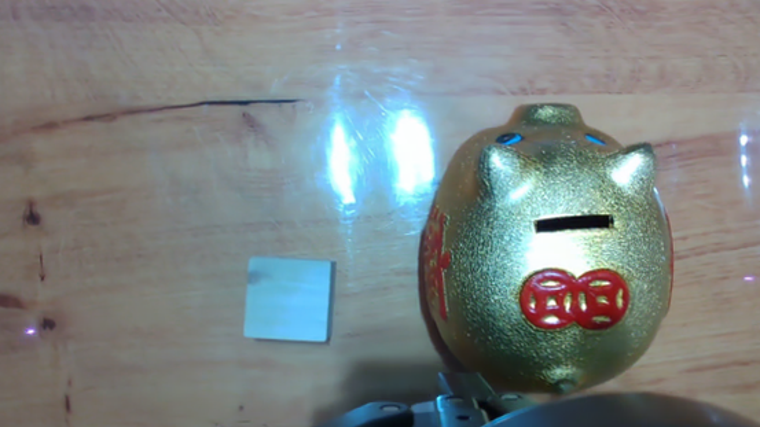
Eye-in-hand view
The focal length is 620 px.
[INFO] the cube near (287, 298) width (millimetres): 52
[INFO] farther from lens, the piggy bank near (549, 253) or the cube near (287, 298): cube
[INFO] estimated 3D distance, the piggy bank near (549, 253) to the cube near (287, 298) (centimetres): 15.6
